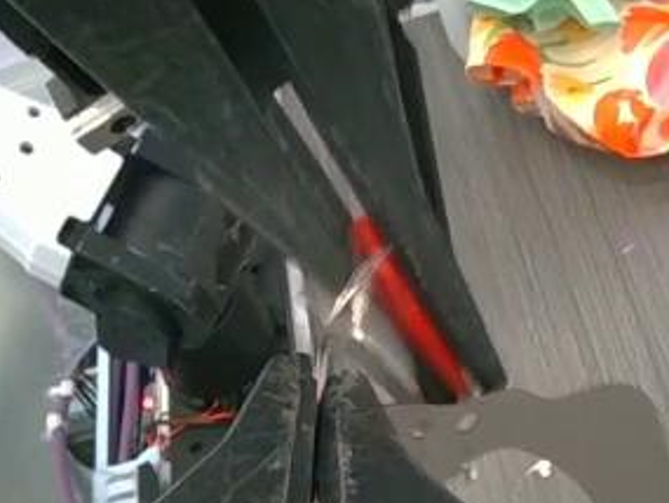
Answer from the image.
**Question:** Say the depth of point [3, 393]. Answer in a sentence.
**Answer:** The estimated depth of point [3, 393] from the camera is 58.7 cm.

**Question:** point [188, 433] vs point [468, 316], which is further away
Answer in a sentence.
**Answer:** Of the pair point [188, 433] and point [468, 316], the one farther out is point [188, 433].

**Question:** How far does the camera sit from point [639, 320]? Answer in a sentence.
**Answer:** Looking through the camera, point [639, 320] is about 48.4 cm away.

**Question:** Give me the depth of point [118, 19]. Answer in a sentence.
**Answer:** The distance from the camera to point [118, 19] is 14.6 cm.

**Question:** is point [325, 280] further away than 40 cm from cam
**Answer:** no

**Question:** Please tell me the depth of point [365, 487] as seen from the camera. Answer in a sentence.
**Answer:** The distance between the lens and point [365, 487] is 9.5 cm.

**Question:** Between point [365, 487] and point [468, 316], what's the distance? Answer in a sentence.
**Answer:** Going straight from point [365, 487] to point [468, 316] covers 8.5 cm.

